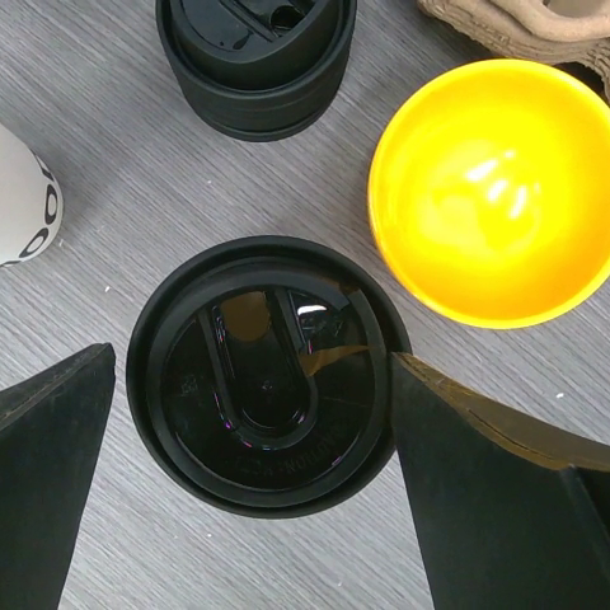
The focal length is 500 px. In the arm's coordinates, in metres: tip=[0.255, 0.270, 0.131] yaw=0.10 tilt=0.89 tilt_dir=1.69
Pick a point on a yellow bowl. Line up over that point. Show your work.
Yellow bowl: pixel (503, 189)
Where the gripper would land: (246, 364)
Offset right in the picture ~ 0.119 m
Offset up in the picture ~ 0.075 m
Picture right, in the arm's axes = (cos(yaw), sin(yaw)) = (cos(0.10), sin(0.10)) = (0.995, 0.100)
Picture up, in the arm's axes = (-sin(yaw), cos(yaw)) = (-0.100, 0.995)
Move = offset right * picture right + offset up * picture up = 0.119 * (0.995, 0.100) + 0.075 * (-0.100, 0.995) = (0.111, 0.087) m
New position = tip + move = (0.255, 0.270) + (0.111, 0.087) = (0.366, 0.357) m
Distance to move = sqrt(0.111**2 + 0.087**2) = 0.141 m
Lined up before moving (within 0.02 m)? 0.141 >= 0.02, so no
